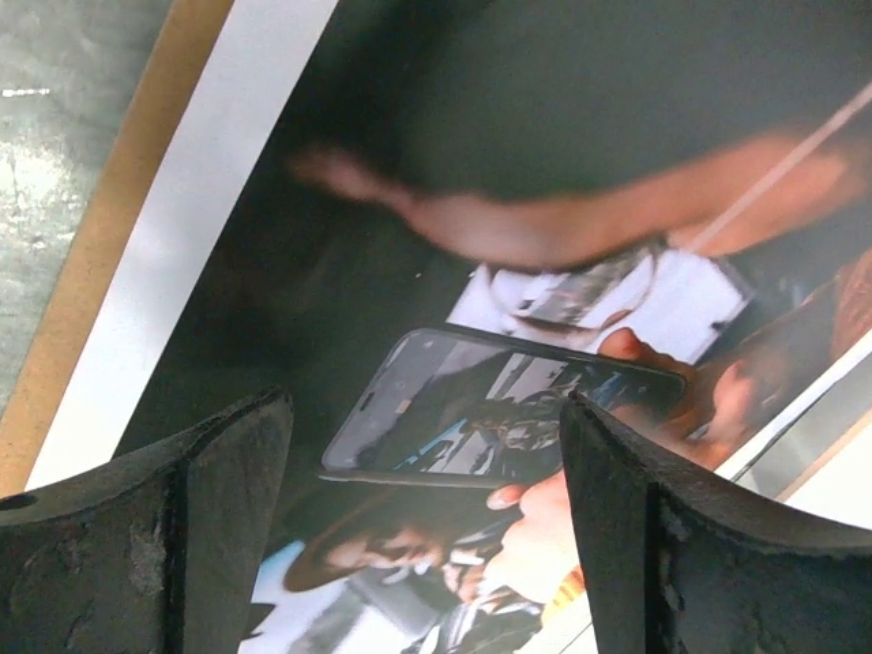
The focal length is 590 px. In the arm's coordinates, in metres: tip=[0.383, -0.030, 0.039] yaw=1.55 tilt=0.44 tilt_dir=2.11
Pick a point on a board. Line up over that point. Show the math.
Board: at (82, 273)
Going straight down, the gripper lands at: (390, 336)
Gap right in the image ~ -0.069 m
Gap up in the image ~ 0.036 m
Image right, in the arm's axes = (cos(yaw), sin(yaw)) = (cos(1.55), sin(1.55)) = (0.021, 1.000)
Image up, in the arm's axes = (-sin(yaw), cos(yaw)) = (-1.000, 0.021)
Move = gap right * image right + gap up * image up = -0.069 * (0.021, 1.000) + 0.036 * (-1.000, 0.021) = (-0.037, -0.068) m
New position = tip + move = (0.383, -0.030) + (-0.037, -0.068) = (0.346, -0.098) m
Length of the move = sqrt((-0.037)**2 + (-0.068)**2) = 0.077 m
Already lined up (within 0.02 m)? 0.077 >= 0.02, so no
